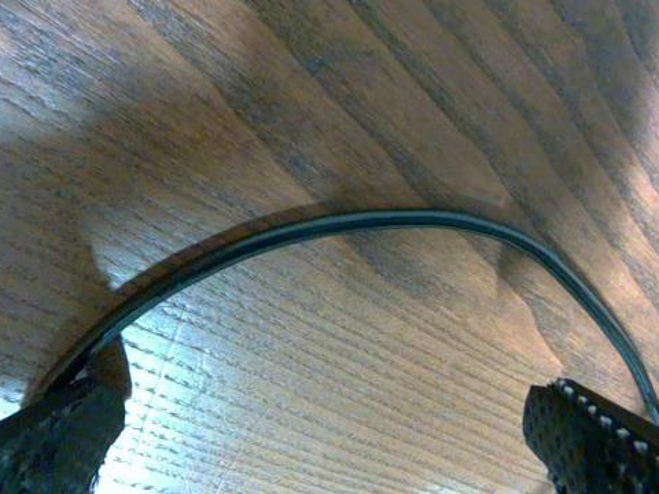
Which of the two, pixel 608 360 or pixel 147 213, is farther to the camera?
pixel 608 360

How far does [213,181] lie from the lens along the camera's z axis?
0.291 feet

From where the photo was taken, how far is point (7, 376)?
9.1 centimetres

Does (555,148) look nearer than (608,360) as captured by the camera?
Yes

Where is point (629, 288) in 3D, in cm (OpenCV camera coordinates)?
(9.3, 1.3, 13.7)

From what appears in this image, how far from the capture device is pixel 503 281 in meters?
0.121

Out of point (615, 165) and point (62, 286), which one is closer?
point (62, 286)

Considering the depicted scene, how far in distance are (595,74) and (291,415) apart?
0.113 m

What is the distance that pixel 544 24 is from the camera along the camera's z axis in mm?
97

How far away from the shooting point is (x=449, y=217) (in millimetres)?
107

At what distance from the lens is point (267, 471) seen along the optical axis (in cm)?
12.1

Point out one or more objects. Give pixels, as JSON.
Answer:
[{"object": "black cable", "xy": [379, 216]}]

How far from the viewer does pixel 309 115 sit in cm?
8.9

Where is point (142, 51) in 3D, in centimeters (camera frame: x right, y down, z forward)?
(-3.3, -3.4, 7.7)

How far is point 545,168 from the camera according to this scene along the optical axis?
0.364ft

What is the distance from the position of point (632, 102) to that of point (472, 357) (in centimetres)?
7.8

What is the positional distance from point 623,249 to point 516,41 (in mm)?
72

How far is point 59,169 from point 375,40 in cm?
6.4
